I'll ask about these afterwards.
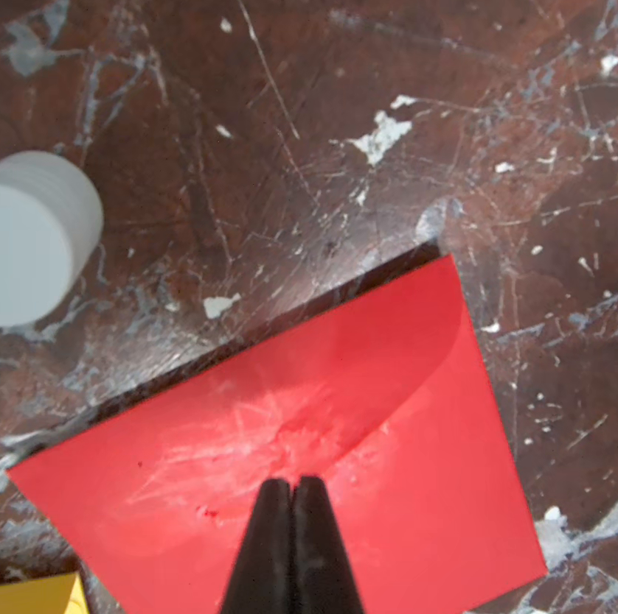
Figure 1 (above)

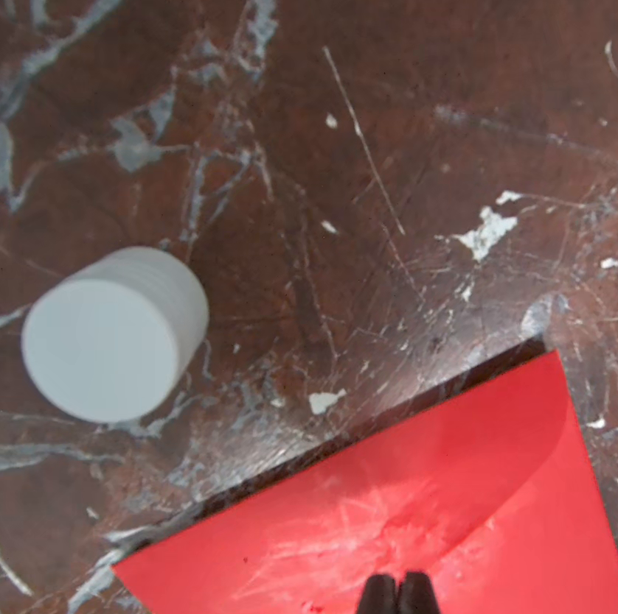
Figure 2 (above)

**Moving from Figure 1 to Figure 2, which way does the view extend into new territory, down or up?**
up

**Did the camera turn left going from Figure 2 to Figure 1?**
no

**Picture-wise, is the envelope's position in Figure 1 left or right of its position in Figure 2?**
left

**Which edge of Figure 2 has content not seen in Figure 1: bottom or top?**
top

